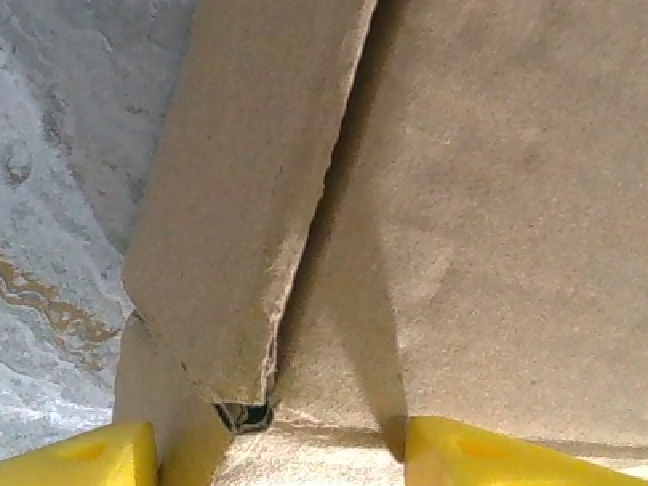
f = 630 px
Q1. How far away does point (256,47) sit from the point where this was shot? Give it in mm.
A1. 94mm

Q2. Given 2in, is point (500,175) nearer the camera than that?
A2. no

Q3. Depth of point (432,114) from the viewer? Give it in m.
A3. 0.088m

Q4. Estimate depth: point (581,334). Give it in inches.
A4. 4.7in

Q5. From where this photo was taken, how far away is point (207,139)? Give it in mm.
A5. 100mm

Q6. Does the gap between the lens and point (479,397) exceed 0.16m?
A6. no

